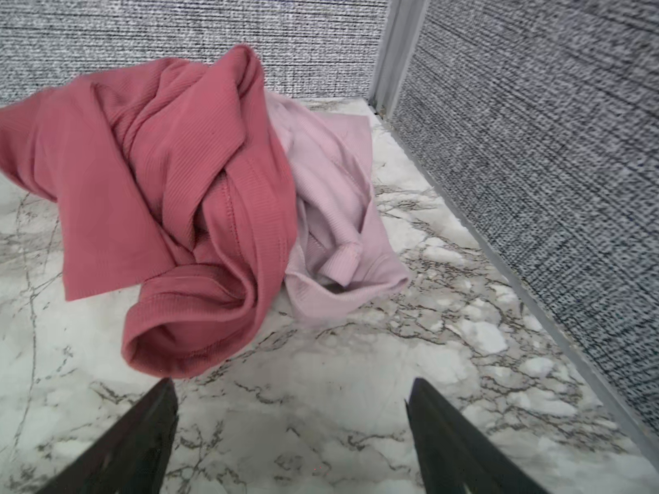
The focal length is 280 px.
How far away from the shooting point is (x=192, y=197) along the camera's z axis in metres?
0.149

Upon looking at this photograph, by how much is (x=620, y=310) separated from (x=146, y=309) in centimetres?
33.2

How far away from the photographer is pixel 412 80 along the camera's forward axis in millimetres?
420

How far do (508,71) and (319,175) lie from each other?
229 millimetres

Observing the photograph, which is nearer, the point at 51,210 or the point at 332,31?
the point at 51,210

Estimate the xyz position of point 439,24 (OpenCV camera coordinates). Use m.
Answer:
(0.135, -0.262, 0.359)

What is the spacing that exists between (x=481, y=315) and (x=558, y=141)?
0.165 metres

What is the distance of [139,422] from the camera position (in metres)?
0.069

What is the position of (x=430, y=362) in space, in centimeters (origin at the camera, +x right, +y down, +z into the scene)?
(6.2, 6.8, 18.9)

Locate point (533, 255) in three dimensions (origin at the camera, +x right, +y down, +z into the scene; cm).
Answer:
(19.6, 0.7, 29.8)

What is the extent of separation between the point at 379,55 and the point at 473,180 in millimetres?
238

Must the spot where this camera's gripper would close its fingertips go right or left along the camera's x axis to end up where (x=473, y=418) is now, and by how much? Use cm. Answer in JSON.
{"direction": "right", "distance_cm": 9.4}

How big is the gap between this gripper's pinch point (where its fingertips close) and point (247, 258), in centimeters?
8.3

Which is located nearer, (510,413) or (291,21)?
(510,413)

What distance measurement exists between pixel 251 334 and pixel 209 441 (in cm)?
5.2

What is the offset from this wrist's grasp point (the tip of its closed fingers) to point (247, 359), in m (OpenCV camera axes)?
(-0.038, 0.017, 0.071)

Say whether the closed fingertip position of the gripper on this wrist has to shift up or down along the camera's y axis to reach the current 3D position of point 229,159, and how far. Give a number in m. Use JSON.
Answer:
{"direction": "up", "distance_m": 0.094}

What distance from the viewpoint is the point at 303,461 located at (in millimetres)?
143

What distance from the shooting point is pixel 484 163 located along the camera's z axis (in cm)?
33.2

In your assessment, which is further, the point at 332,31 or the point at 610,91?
the point at 332,31

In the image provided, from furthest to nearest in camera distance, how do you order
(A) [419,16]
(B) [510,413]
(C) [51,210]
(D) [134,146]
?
(A) [419,16]
(C) [51,210]
(B) [510,413]
(D) [134,146]

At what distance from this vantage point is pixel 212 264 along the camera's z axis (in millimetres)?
189

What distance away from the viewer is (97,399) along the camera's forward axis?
0.451ft

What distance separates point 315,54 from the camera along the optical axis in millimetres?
400

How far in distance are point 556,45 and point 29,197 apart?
18.35 inches

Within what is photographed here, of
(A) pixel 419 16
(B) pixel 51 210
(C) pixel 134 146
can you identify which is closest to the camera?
(C) pixel 134 146

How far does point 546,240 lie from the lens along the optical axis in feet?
0.933
